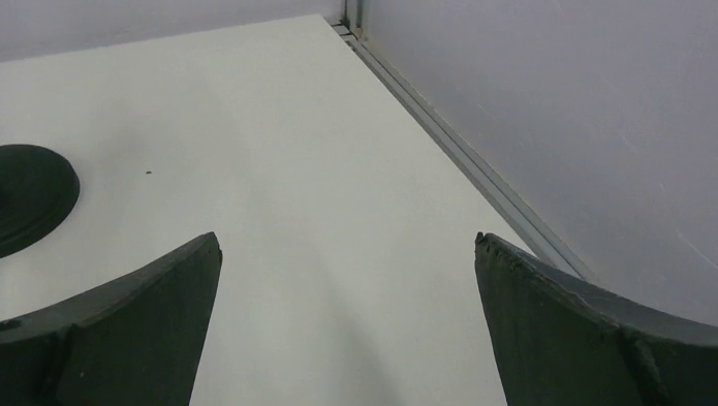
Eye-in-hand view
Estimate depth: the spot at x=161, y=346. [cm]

10.3 centimetres

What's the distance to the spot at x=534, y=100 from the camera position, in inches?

14.6 inches

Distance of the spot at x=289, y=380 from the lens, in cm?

25.5 centimetres

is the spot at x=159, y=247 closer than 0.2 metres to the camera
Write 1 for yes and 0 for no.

0

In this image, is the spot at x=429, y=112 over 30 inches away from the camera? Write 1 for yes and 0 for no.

0

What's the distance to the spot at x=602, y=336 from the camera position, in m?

0.075 metres

